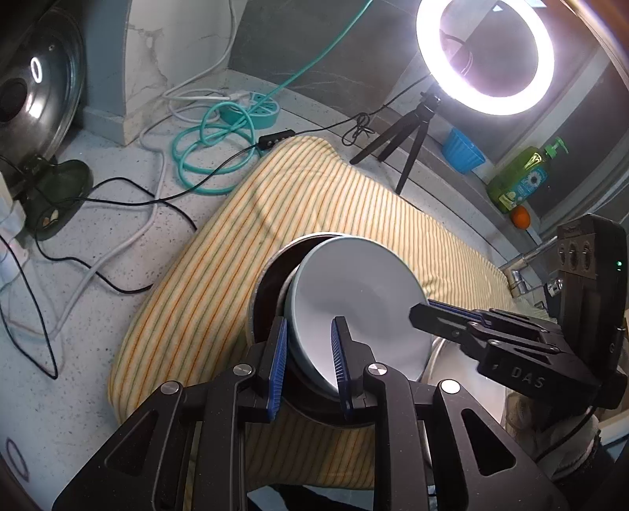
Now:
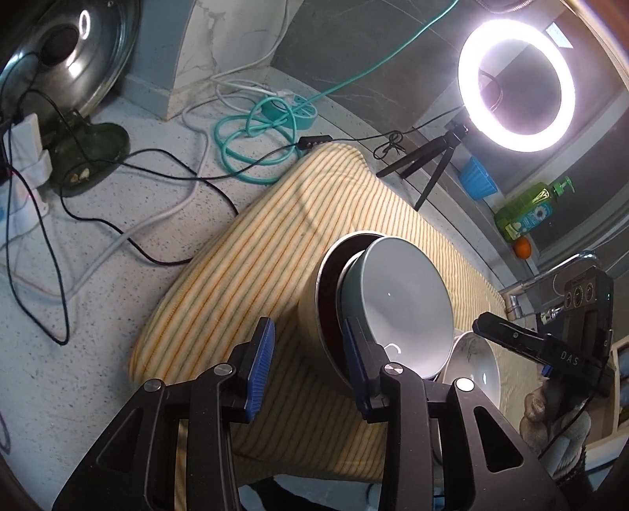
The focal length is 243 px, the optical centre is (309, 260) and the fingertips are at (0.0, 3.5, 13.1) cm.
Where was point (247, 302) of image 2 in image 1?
[205, 323]
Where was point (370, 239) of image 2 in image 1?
[316, 243]
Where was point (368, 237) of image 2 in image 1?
[318, 240]
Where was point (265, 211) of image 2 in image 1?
[219, 224]
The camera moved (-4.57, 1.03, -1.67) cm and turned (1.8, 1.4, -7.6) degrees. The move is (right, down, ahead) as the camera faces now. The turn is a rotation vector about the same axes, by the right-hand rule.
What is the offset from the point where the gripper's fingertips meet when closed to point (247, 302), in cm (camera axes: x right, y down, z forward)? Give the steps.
Same point in image 1: (205, 323)
Lens distortion: too large to triangulate
Depth by eye ≈ 19.9 cm
Right of the camera ≈ -5.3 cm
Down from the camera ≈ 3.6 cm
From the fingertips = (right, down, depth) − fingertips = (-5.3, 3.6, 19.9) − (0.0, 3.5, 13.1) = (-5.3, 0.1, 6.8) cm
Between the fingers? no
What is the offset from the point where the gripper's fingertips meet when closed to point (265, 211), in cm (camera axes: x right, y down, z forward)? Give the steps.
Same point in image 1: (219, 224)
Lens distortion: too large to triangulate
Depth by eye ≈ 24.6 cm
Right of the camera ≈ -4.6 cm
Down from the camera ≈ -5.2 cm
From the fingertips = (right, down, depth) − fingertips = (-4.6, -5.2, 24.6) − (0.0, 3.5, 13.1) = (-4.6, -8.7, 11.5) cm
Between the fingers? no
